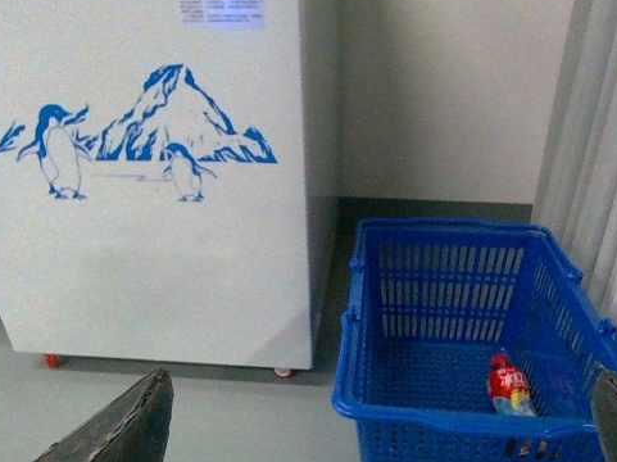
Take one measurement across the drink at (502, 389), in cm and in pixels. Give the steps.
True span ≈ 6.2 cm
Opposite edges: (489, 394), (528, 381)
Span in the image = √((528 - 489)² + (394 - 381)²) = 41 px
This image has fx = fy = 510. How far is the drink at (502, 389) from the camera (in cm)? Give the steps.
Distance = focal length × true span / span in the image = 510 × 6.2 / 41 = 77.1 cm
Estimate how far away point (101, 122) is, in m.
0.64
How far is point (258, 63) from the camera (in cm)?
60.2
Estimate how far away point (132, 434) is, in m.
0.08
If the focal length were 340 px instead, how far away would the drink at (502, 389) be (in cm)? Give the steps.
Distance = focal length × true span / span in the image = 340 × 6.2 / 41 = 51.4 cm
